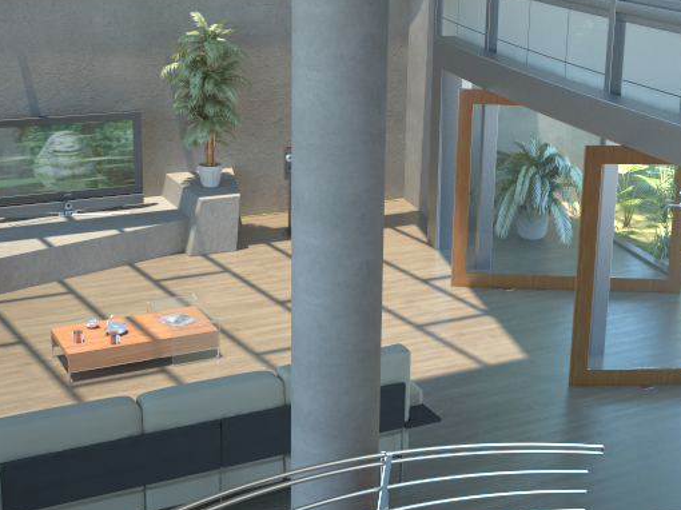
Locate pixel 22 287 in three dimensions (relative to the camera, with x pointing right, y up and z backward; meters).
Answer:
(-2.98, -0.30, -11.55)

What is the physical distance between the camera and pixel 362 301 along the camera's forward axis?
4867mm

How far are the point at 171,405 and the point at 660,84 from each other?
14.3 ft

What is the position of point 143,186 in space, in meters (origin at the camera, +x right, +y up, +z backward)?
(-2.16, 0.76, -13.34)

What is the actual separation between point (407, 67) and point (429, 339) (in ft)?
16.3

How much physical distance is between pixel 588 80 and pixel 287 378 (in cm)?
401

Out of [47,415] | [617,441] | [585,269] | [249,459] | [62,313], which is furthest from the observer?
[62,313]

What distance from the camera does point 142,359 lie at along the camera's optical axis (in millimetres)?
9684

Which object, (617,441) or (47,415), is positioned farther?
(617,441)

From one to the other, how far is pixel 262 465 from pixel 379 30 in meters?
3.68

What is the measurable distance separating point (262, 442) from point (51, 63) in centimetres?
656

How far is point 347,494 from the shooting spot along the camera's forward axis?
4.80 metres

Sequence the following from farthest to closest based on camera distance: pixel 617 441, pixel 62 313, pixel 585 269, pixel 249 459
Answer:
pixel 62 313 > pixel 585 269 > pixel 617 441 > pixel 249 459

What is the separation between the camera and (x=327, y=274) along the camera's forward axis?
15.8ft

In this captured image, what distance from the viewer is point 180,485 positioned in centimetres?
727

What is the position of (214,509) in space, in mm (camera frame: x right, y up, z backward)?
(-386, -787, -3772)

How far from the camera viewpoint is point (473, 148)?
37.0 ft

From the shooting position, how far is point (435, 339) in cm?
1036

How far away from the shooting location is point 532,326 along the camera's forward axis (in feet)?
35.0

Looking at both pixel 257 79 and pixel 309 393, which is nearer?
pixel 309 393

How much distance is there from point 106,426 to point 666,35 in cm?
487

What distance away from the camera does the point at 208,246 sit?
12.6 meters

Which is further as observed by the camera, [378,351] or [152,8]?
[152,8]
